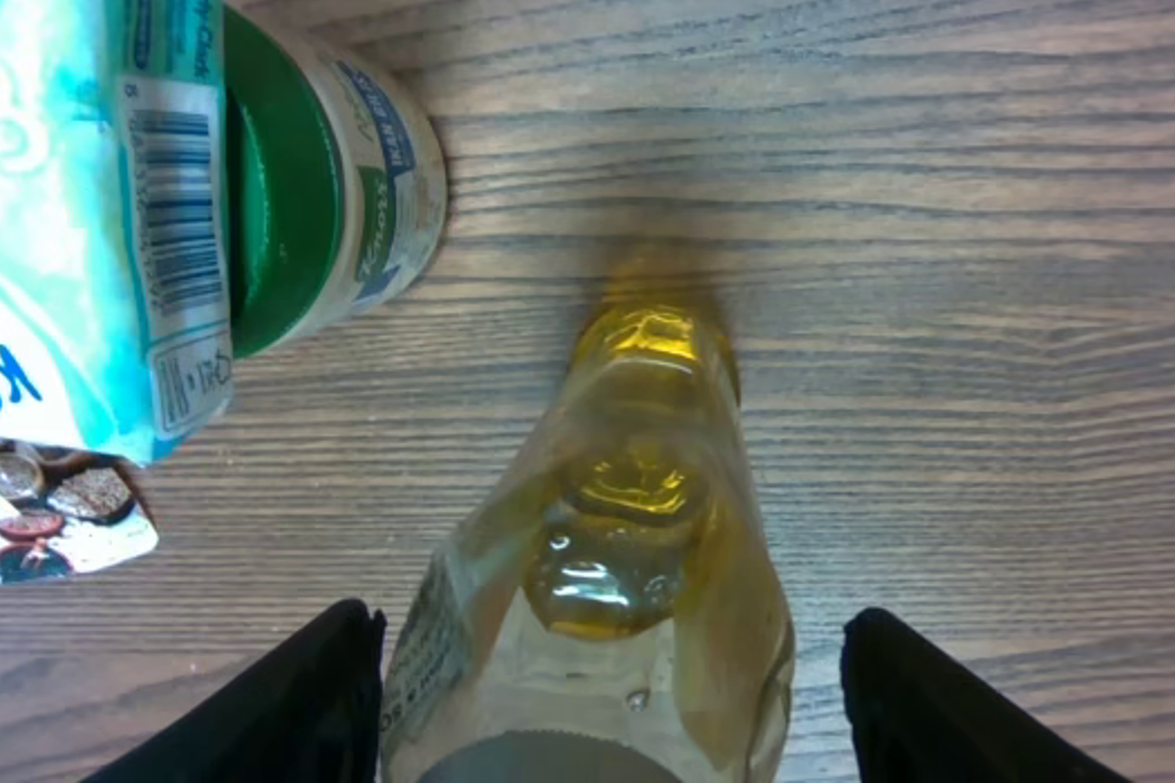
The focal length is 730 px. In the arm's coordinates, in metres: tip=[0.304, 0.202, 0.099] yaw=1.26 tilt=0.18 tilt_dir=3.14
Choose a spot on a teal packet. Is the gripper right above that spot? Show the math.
Teal packet: at (72, 90)
Going straight down, the gripper lands at: (654, 404)
Error right in the picture ≈ -0.061 m
Error up in the picture ≈ 0.068 m
Picture right, in the arm's axes = (cos(yaw), sin(yaw)) = (cos(1.26), sin(1.26)) = (0.306, 0.952)
Picture up, in the arm's axes = (-sin(yaw), cos(yaw)) = (-0.952, 0.306)
Move = error right × picture right + error up × picture up = -0.061 × (0.306, 0.952) + 0.068 × (-0.952, 0.306) = (-0.083, -0.037) m
Target = tip + move = (0.304, 0.202) + (-0.083, -0.037) = (0.221, 0.165) m
Distance to move = √((-0.083)² + (-0.037)²) = 0.091 m
Lined up (within 0.02 m)? 0.091 ≥ 0.02, so no
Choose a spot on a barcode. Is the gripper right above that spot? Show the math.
Barcode: at (177, 144)
Going straight down, the gripper lands at: (654, 404)
Error right in the picture ≈ -0.059 m
Error up in the picture ≈ 0.063 m
Picture right, in the arm's axes = (cos(yaw), sin(yaw)) = (cos(1.26), sin(1.26)) = (0.306, 0.952)
Picture up, in the arm's axes = (-sin(yaw), cos(yaw)) = (-0.952, 0.306)
Move = error right × picture right + error up × picture up = -0.059 × (0.306, 0.952) + 0.063 × (-0.952, 0.306) = (-0.078, -0.037) m
Target = tip + move = (0.304, 0.202) + (-0.078, -0.037) = (0.226, 0.165) m
Distance to move = √((-0.078)² + (-0.037)²) = 0.086 m
Lined up (within 0.02 m)? 0.086 ≥ 0.02, so no
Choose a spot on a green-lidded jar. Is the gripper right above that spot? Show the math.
Green-lidded jar: at (336, 159)
Going straight down, the gripper lands at: (654, 404)
Error right in the picture ≈ -0.054 m
Error up in the picture ≈ 0.061 m
Picture right, in the arm's axes = (cos(yaw), sin(yaw)) = (cos(1.26), sin(1.26)) = (0.306, 0.952)
Picture up, in the arm's axes = (-sin(yaw), cos(yaw)) = (-0.952, 0.306)
Move = error right × picture right + error up × picture up = -0.054 × (0.306, 0.952) + 0.061 × (-0.952, 0.306) = (-0.075, -0.033) m
Target = tip + move = (0.304, 0.202) + (-0.075, -0.033) = (0.229, 0.169) m
Distance to move = √((-0.075)² + (-0.033)²) = 0.082 m
Lined up (within 0.02 m)? 0.082 ≥ 0.02, so no
